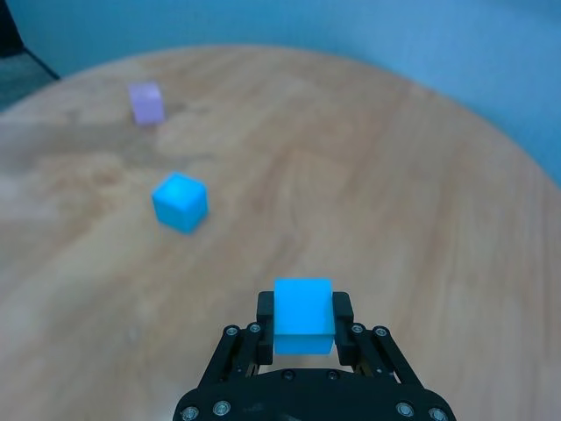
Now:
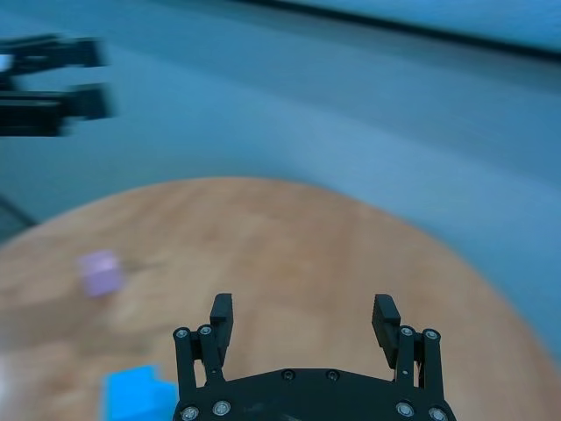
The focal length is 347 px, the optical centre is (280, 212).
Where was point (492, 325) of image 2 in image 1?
[532, 201]
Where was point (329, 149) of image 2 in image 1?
[388, 19]
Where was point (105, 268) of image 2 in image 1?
[152, 96]
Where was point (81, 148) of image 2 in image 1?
[138, 31]
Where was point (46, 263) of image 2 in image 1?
[100, 96]
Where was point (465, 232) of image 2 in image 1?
[526, 118]
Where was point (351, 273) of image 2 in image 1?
[390, 139]
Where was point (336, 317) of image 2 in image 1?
[366, 171]
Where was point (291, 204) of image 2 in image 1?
[339, 76]
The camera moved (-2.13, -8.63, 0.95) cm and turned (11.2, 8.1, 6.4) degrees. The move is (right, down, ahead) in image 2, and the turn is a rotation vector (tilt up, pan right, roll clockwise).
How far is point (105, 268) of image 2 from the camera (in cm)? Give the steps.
In image 1: (152, 96)
Lens distortion: small
With the camera's turn undone = (152, 96) rotated by (-11.2, -8.1, -6.4) degrees = (91, 180)
Shift in y = 180 - 268 = -88 px
Pixels from centre = 180 - 212 = -32 px
Depth = (focal length * move down - pixels from centre * move ahead) / shift = (347 * (-8.63) - (-32) * 0.95) / (-88) = (-2994.61 - (-30.4)) / (-88) = -2964.21 / (-88) = 33.7 cm
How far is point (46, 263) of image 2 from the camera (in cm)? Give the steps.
In image 1: (100, 96)
Lens distortion: small
With the camera's turn undone = (100, 96) rotated by (-11.2, -8.1, -6.4) degrees = (33, 185)
Shift in y = 185 - 263 = -78 px
Pixels from centre = 185 - 212 = -27 px
Depth = (focal length * move down - pixels from centre * move ahead) / shift = (347 * (-8.63) - (-27) * 0.95) / (-78) = (-2994.61 - (-25.65)) / (-78) = -2968.96 / (-78) = 38.1 cm
